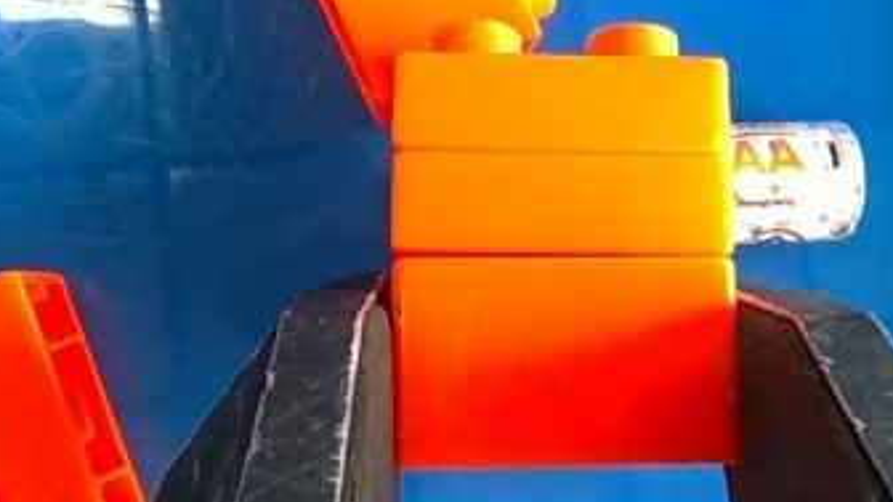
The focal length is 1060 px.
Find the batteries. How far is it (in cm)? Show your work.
Position in the image: (801, 184)
Endpoints: (799, 123), (799, 243)
Apparent span = 243 - 123 = 120 px
Actual span ≈ 1.3 cm
Depth = focal length × actual span / apparent span = 1060 × 1.3 / 120 = 11.5 cm
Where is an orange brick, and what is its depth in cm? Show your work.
Position in the image: (564, 195)
Endpoints: (394, 204), (732, 204)
Apparent span = 732 - 394 = 338 px
Actual span ≈ 3.1 cm
Depth = focal length × actual span / apparent span = 1060 × 3.1 / 338 = 9.7 cm
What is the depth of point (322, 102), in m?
0.132
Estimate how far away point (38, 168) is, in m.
0.131
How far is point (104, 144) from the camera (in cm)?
13.2
